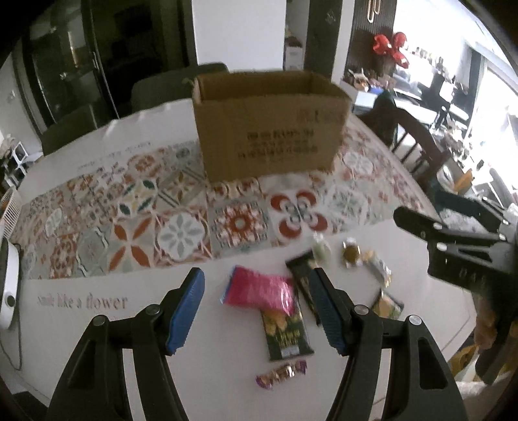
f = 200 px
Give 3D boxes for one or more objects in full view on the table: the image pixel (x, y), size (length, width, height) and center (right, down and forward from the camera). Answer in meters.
purple wrapped candy: [266, 381]; [0.057, 0.023, 0.015]; [0.027, 0.179, 0.163] m
gold wrapped candy: [351, 252]; [0.041, 0.028, 0.015]; [0.129, 0.056, 0.255] m

